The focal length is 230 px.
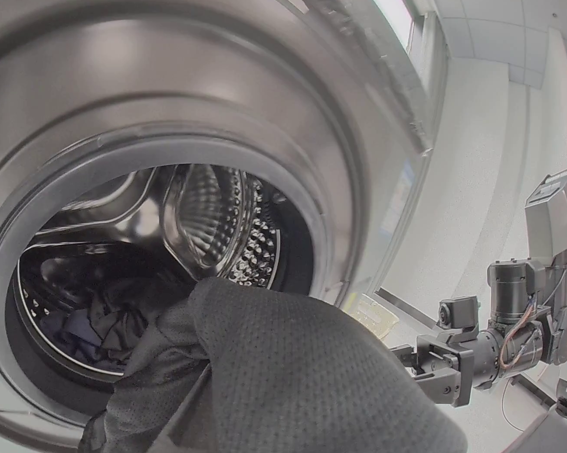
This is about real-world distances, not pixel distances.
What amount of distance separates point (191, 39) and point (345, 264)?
0.268 m

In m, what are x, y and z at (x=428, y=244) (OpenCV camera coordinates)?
(1.442, 0.156, 2.105)

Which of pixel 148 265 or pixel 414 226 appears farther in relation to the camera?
pixel 414 226

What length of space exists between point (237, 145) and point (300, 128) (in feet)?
0.191

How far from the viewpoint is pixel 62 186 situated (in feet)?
0.231

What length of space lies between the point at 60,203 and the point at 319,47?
184 mm

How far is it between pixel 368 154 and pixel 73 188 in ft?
0.777

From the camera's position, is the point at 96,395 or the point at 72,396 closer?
the point at 72,396

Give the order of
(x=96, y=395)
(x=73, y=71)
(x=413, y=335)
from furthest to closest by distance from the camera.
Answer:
(x=413, y=335)
(x=96, y=395)
(x=73, y=71)

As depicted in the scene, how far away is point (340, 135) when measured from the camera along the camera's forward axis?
0.618ft

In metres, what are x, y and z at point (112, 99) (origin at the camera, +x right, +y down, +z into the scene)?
(-0.077, -0.063, 0.079)

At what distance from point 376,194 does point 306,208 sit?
117mm

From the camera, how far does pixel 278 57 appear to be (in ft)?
0.412

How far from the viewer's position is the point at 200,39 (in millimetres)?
94

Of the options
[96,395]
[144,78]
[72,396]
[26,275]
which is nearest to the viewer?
[144,78]

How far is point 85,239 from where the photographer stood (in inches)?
11.33

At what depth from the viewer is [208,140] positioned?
4.47 inches

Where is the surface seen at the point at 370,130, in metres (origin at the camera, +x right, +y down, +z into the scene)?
(0.086, -0.092, 0.209)

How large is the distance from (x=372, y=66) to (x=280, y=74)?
0.332 feet

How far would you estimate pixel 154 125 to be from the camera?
94 mm

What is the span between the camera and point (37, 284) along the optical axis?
241 millimetres

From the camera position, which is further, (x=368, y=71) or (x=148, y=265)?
(x=148, y=265)

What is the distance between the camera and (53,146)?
0.065m
